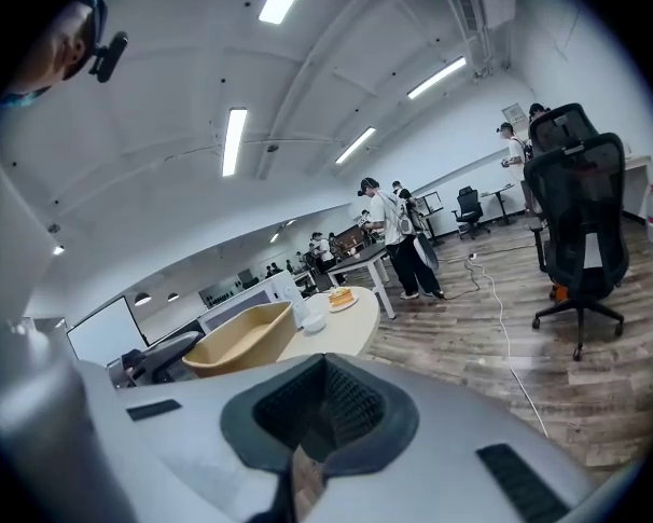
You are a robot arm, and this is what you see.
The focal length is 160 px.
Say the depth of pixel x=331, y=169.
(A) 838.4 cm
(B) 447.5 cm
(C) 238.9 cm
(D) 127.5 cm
B
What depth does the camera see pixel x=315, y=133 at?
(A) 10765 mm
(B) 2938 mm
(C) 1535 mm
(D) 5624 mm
B
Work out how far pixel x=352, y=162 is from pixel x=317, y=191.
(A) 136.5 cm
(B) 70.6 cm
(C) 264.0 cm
A
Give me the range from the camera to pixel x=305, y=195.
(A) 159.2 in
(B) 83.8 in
A
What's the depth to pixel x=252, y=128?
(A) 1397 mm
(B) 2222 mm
B
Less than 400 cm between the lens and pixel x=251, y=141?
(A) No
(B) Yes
B
